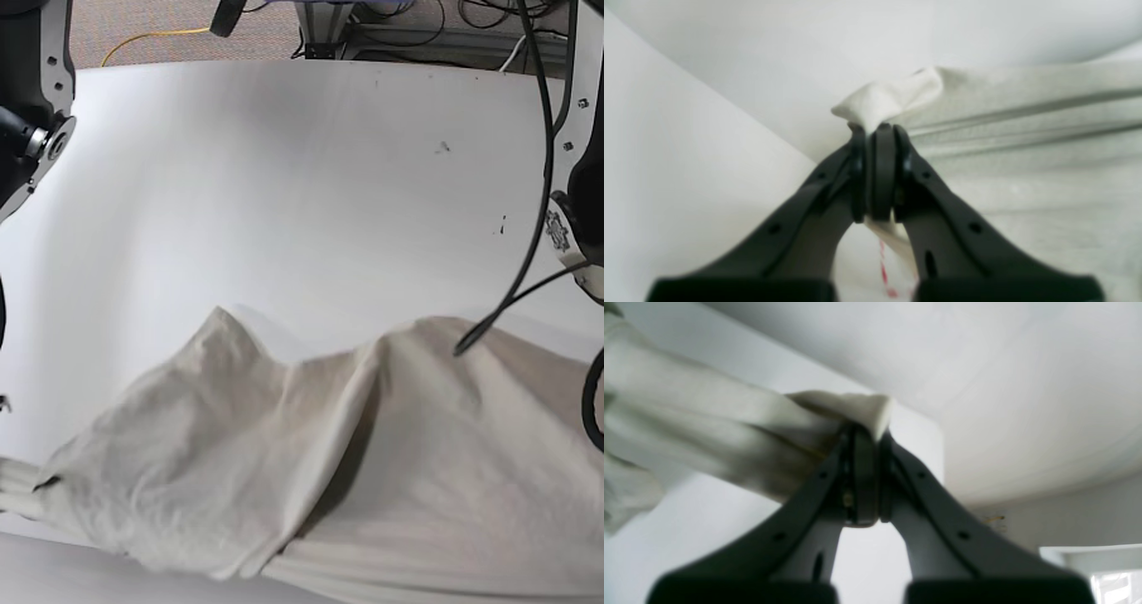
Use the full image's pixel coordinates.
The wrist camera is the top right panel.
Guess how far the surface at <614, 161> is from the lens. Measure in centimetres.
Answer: 38.2
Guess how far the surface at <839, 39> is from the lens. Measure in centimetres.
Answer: 46.5
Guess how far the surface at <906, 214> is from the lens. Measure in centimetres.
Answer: 9.8
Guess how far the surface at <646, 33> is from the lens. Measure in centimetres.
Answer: 46.3
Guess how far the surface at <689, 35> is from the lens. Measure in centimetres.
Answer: 46.7
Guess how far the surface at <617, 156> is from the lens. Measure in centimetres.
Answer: 38.6
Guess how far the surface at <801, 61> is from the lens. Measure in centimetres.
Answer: 50.7
